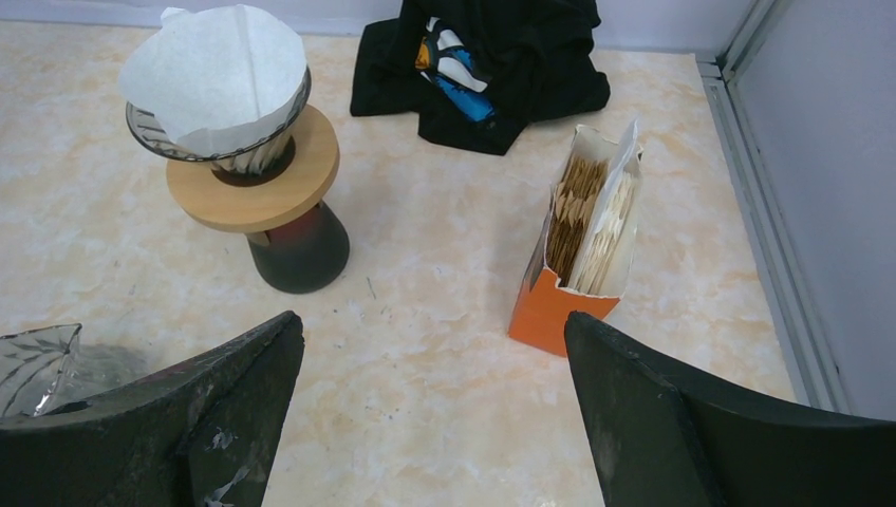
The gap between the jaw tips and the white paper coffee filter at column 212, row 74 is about 0.25m.
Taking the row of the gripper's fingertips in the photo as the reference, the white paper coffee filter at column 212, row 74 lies above it.
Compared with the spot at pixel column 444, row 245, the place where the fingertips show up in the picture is lower.
